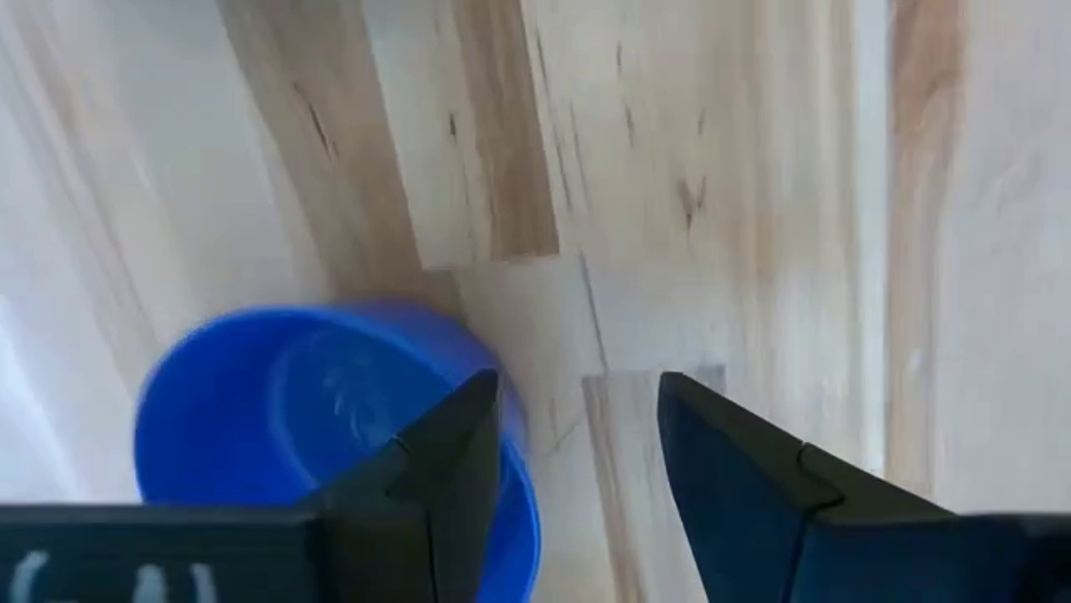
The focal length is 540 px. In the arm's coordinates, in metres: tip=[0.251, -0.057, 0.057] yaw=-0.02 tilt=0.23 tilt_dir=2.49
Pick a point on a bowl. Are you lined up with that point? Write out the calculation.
Bowl: pixel (318, 426)
Spot straight below the gripper: (609, 327)
Offset right in the image ≈ -0.103 m
Offset up in the image ≈ -0.040 m
Image right, in the arm's axes = (cos(yaw), sin(yaw)) = (cos(-0.02), sin(-0.02)) = (1.000, -0.020)
Image up, in the arm's axes = (-sin(yaw), cos(yaw)) = (0.020, 1.000)
Move = offset right · image right + offset up · image up = -0.103 · (1.000, -0.020) + (-0.040) · (0.020, 1.000) = (-0.104, -0.038) m
New position = tip + move = (0.251, -0.057) + (-0.104, -0.038) = (0.147, -0.095) m
Distance to move = √((-0.104)² + (-0.038)²) = 0.111 m
Lined up (within 0.02 m)? 0.111 ≥ 0.02, so no
